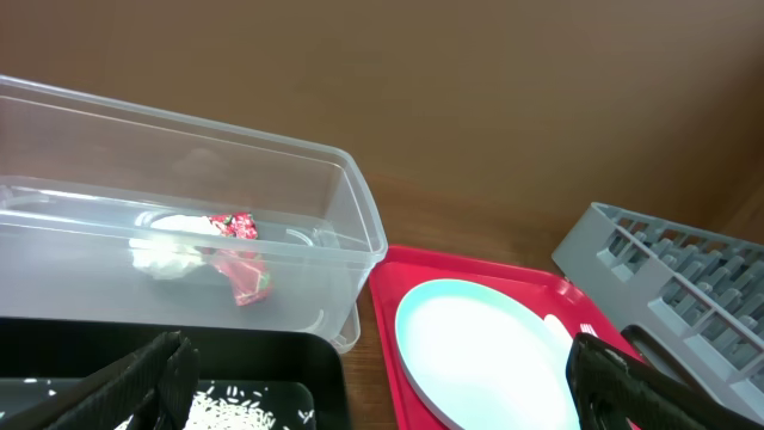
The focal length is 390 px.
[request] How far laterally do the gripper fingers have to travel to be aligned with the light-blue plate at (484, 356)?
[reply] right 9.4 centimeters
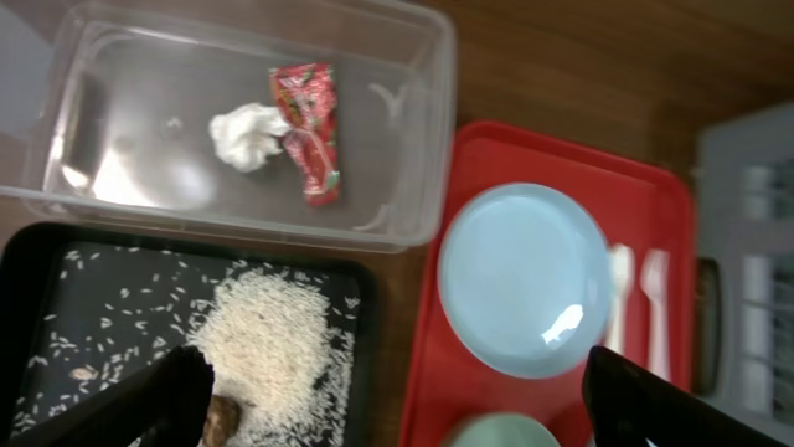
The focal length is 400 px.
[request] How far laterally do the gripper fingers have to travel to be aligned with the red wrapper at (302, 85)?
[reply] left 8.7 centimeters
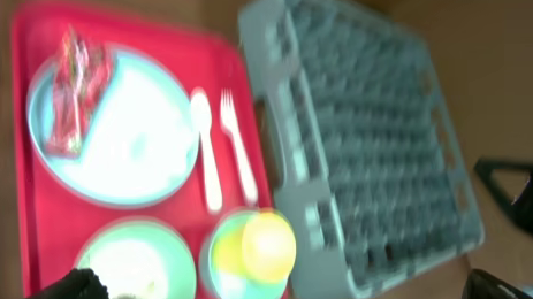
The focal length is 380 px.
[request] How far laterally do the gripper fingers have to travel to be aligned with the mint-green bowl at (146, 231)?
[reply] left 14.1 centimeters
